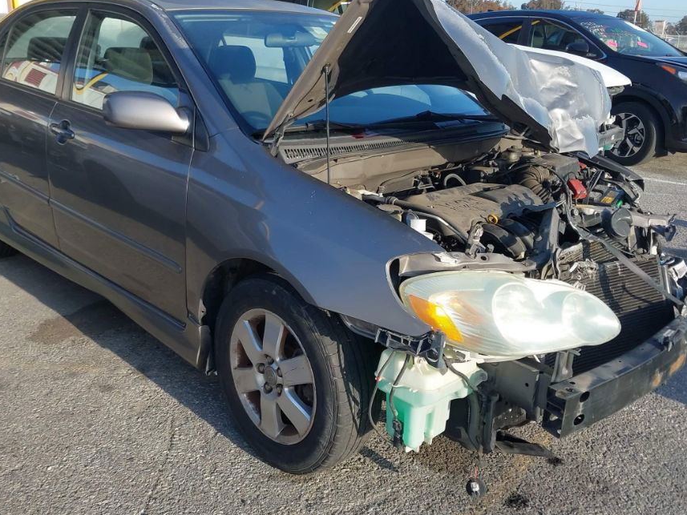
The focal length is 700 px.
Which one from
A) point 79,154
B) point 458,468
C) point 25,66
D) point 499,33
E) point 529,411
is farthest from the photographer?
point 499,33

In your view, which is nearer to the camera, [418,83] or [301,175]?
[301,175]

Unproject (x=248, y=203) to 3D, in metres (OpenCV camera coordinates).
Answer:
(-0.36, -0.20, 2.61)

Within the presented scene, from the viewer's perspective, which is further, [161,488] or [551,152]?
[551,152]

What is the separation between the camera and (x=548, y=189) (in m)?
3.30

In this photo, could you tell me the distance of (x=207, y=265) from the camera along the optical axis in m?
2.78

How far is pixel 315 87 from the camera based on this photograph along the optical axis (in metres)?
2.75

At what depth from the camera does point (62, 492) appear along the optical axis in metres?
2.63

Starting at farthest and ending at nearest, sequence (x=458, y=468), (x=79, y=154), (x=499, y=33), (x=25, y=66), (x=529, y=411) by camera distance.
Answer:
(x=499, y=33), (x=25, y=66), (x=79, y=154), (x=458, y=468), (x=529, y=411)

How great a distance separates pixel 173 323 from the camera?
3.09 m

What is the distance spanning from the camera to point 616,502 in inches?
105

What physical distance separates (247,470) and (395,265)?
1.09 metres

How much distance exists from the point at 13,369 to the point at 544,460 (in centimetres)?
259

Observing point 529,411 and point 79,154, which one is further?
point 79,154

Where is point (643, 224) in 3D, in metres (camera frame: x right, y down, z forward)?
(1.34, -0.15, 3.16)

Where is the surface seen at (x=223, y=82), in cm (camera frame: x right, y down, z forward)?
(-52, -75, 295)

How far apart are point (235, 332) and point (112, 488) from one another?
75 cm

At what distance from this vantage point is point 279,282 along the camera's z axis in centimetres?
257

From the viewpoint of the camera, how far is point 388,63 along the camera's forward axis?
10.00 feet

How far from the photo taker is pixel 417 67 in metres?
3.12

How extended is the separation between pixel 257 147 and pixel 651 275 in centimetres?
175

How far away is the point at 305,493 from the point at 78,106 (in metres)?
2.22

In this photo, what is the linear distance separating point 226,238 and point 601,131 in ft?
8.65
